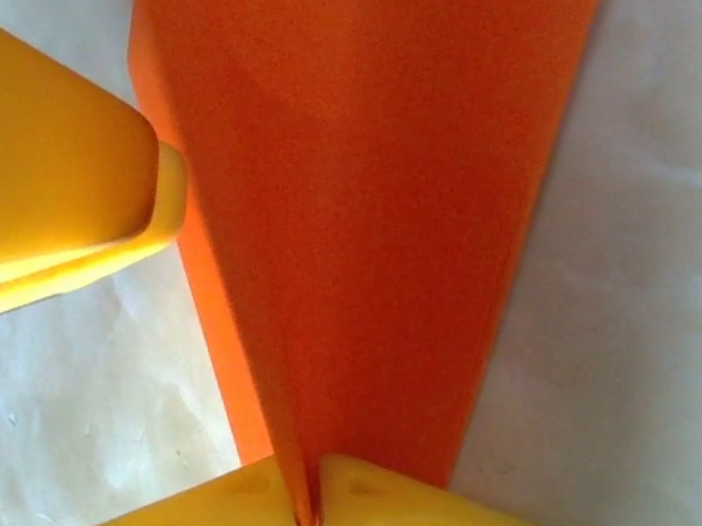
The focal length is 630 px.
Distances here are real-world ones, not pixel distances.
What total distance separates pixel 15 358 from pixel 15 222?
0.141 meters

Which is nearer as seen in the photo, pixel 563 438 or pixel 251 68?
pixel 563 438

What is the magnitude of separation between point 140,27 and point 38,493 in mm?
132

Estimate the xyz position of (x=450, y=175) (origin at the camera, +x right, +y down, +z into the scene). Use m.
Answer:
(0.013, -0.011, 0.081)

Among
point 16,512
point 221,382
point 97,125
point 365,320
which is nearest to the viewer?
point 97,125

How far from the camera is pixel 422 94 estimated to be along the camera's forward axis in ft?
0.271

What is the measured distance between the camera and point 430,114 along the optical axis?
82mm

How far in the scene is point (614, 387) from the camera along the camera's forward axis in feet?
0.236

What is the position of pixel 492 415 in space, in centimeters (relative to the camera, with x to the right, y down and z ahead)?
(1.8, 2.0, 8.2)

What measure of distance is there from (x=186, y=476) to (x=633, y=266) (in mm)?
96

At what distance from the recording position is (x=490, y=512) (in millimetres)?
73

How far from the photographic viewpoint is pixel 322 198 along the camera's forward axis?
3.68 inches

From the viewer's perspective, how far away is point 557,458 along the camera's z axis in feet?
0.251

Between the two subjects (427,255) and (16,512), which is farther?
(16,512)

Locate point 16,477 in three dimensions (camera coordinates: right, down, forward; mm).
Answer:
(-102, 66, 184)

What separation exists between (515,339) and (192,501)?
0.044 m

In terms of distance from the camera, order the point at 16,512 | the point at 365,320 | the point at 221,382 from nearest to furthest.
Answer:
the point at 365,320 < the point at 221,382 < the point at 16,512

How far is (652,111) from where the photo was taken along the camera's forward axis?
68 mm

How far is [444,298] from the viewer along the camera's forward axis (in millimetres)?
82

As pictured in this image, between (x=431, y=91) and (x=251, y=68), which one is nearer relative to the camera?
(x=431, y=91)

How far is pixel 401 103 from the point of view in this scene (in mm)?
85

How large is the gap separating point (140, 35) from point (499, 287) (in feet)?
0.309

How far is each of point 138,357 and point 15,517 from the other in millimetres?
95
